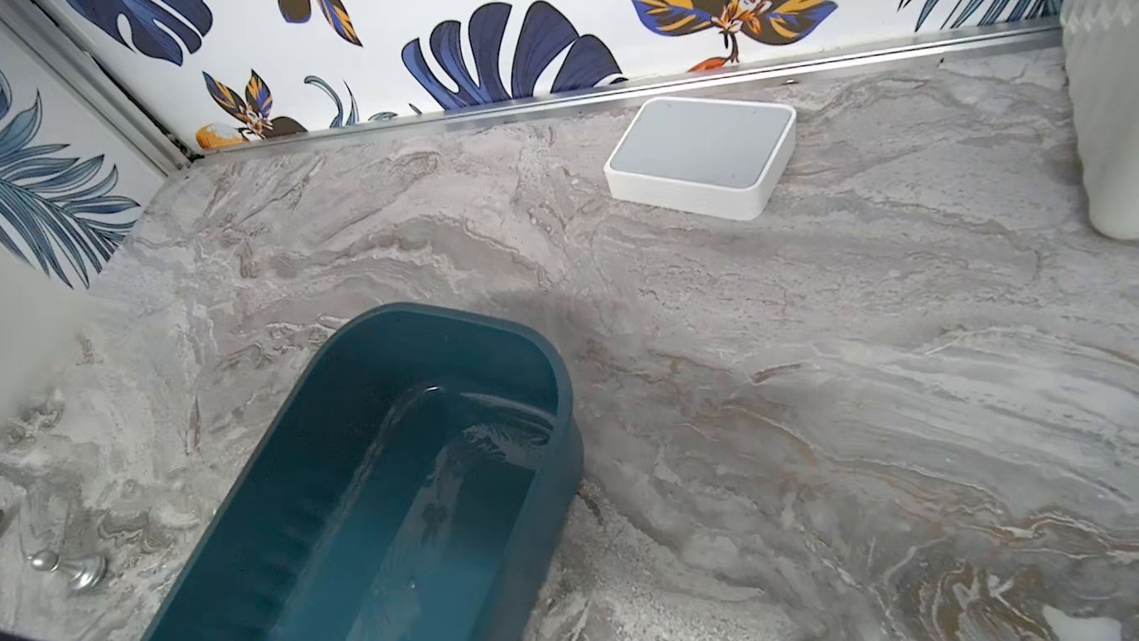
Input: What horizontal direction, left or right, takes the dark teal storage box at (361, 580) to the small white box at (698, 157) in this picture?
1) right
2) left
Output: 1) right
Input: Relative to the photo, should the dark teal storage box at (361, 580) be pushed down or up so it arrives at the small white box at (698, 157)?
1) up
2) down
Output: 1) up
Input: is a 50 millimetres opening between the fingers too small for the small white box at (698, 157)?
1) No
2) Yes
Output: 2) Yes
